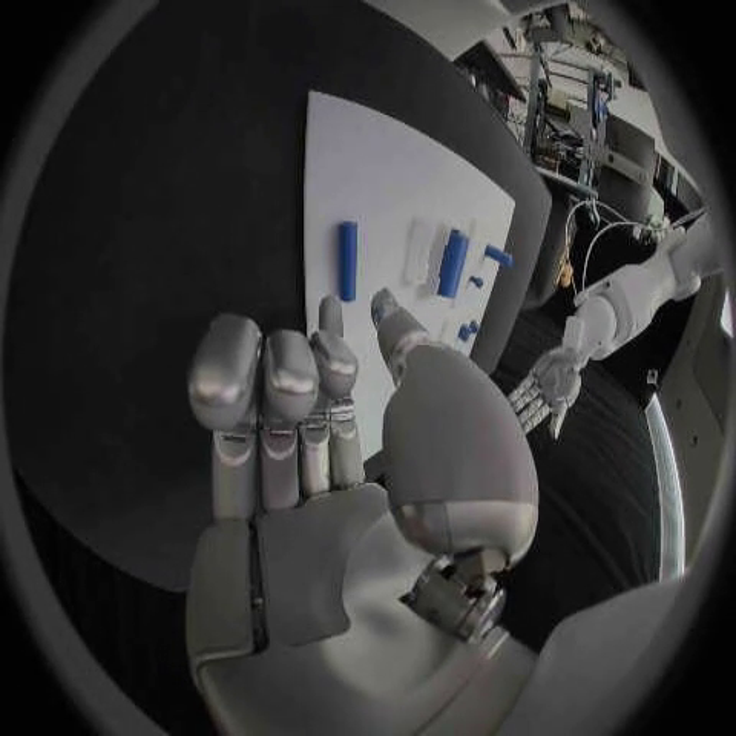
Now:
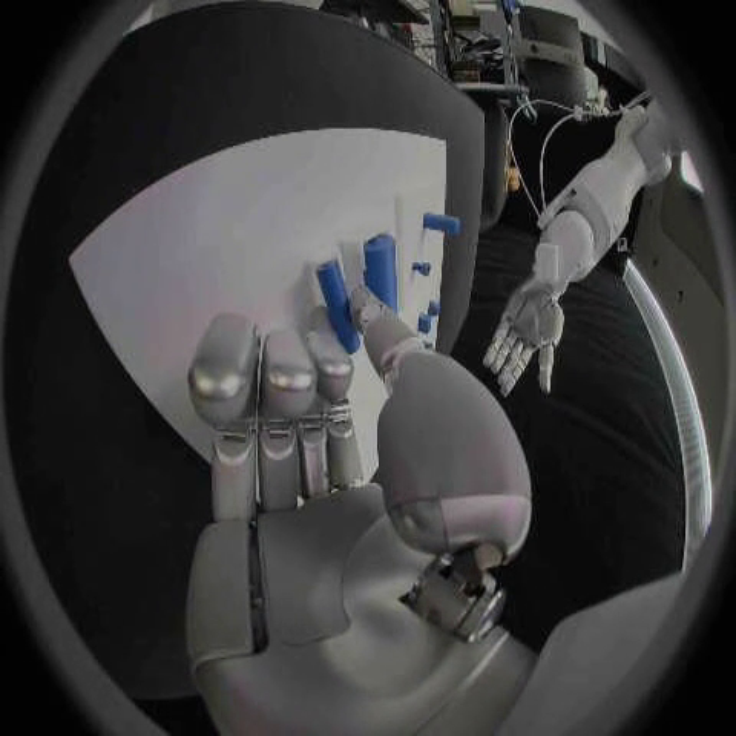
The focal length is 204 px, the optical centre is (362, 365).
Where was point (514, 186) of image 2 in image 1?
[565, 283]
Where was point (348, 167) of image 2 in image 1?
[451, 176]
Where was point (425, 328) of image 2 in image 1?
[465, 336]
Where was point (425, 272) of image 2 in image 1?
[478, 285]
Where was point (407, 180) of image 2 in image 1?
[482, 211]
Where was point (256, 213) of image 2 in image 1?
[398, 163]
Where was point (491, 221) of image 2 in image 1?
[536, 302]
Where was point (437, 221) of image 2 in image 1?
[496, 253]
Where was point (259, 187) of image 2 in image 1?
[404, 150]
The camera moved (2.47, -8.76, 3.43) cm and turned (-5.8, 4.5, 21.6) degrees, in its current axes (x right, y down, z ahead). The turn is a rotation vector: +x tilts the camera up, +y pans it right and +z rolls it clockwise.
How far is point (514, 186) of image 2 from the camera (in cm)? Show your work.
Match in image 1: (565, 283)
Lens distortion: too large to triangulate
Estimated depth ≈ 127.6 cm
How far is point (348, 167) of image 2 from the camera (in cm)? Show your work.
Match in image 1: (451, 176)
Lens distortion: too large to triangulate
Estimated depth ≈ 13.4 cm
